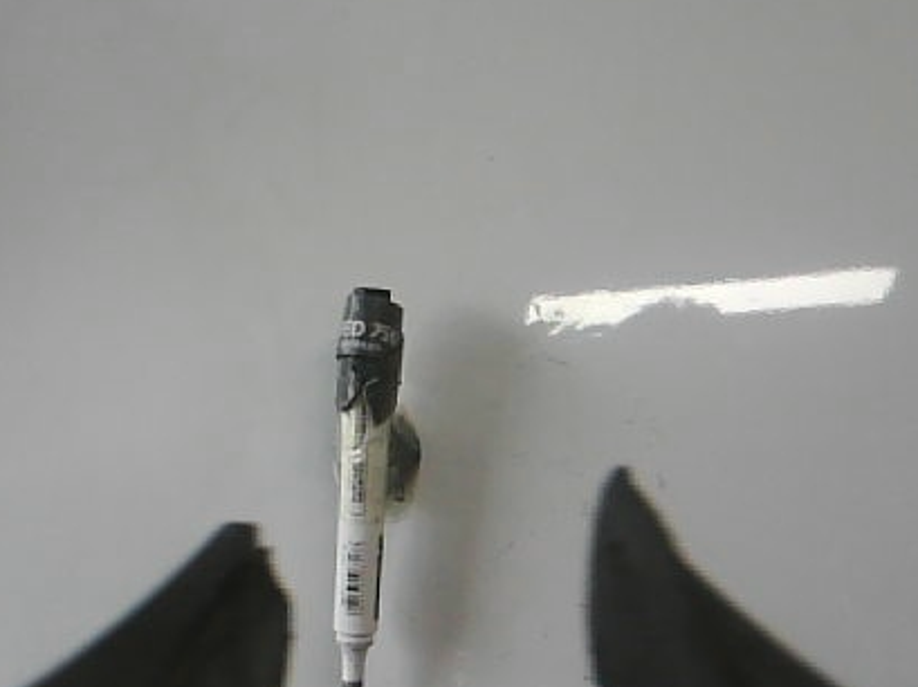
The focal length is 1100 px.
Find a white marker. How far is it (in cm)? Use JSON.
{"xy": [362, 530], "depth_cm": 35.7}
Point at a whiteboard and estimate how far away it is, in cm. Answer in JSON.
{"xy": [797, 59], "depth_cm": 38.0}
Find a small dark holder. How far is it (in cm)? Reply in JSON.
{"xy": [402, 454], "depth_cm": 36.8}
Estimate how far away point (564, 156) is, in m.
0.381
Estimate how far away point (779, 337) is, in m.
0.379
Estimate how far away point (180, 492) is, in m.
0.382
